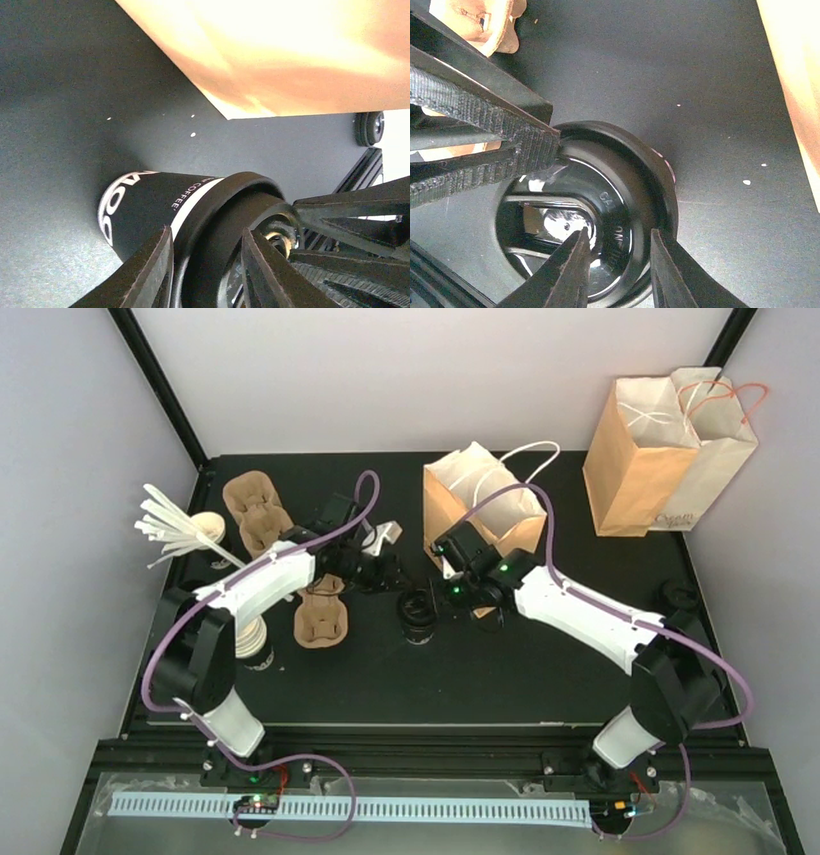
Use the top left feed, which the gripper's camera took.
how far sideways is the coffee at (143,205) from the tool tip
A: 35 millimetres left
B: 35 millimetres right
A: 35 millimetres left

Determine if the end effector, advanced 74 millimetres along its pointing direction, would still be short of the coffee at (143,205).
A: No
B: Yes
A: No

